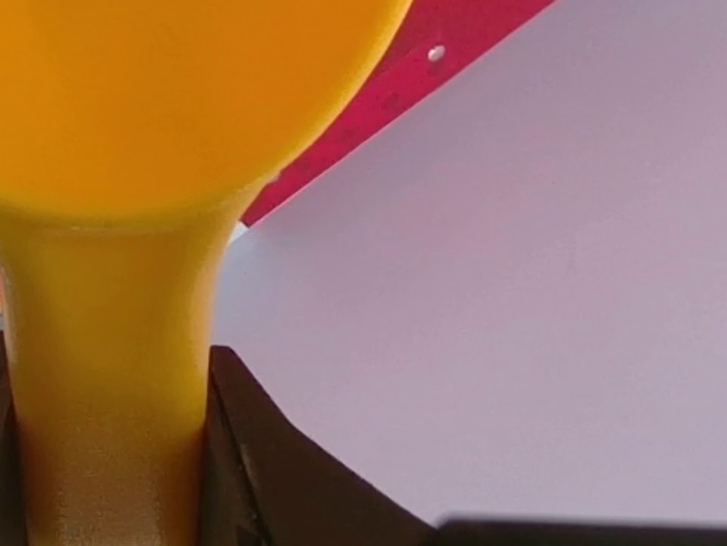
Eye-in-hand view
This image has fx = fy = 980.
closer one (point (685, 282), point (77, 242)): point (77, 242)
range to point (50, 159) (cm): 8.5
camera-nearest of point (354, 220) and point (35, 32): point (35, 32)
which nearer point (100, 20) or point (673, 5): point (100, 20)
